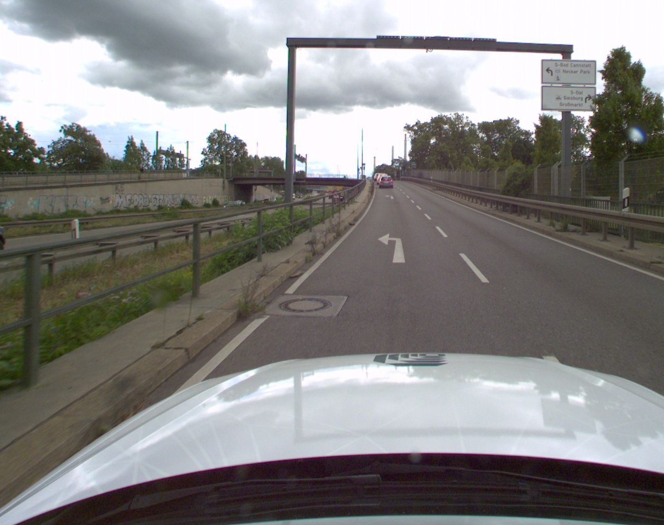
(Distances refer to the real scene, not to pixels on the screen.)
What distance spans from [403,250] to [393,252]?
0.35 m

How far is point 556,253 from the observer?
9.35m

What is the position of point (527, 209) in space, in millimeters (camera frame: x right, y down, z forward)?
(8011, -2032, 16784)

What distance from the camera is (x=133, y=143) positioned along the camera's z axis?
84.2 metres

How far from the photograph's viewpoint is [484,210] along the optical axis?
22.4m

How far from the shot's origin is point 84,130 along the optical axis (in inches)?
2673

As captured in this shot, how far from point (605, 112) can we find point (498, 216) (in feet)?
26.9

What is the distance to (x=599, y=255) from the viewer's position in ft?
29.3

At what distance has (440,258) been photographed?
362 inches

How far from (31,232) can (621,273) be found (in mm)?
27246

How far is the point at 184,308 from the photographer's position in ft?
18.6

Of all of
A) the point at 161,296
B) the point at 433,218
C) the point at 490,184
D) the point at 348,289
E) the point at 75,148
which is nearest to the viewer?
the point at 161,296

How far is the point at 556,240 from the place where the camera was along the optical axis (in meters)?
11.5

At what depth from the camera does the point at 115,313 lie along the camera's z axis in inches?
216

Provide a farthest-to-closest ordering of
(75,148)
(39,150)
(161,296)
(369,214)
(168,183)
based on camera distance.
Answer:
1. (168,183)
2. (75,148)
3. (39,150)
4. (369,214)
5. (161,296)

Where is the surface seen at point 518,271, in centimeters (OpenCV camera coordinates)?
(338, 18, 759)

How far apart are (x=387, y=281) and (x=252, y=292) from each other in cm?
240

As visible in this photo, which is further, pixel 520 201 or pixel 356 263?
pixel 520 201

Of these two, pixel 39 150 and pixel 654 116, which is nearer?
pixel 654 116

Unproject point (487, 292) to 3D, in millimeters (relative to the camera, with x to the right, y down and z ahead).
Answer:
(2270, 444, 6215)

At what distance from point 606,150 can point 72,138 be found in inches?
2953

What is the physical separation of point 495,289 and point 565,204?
10.3m

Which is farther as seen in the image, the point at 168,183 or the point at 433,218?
the point at 168,183
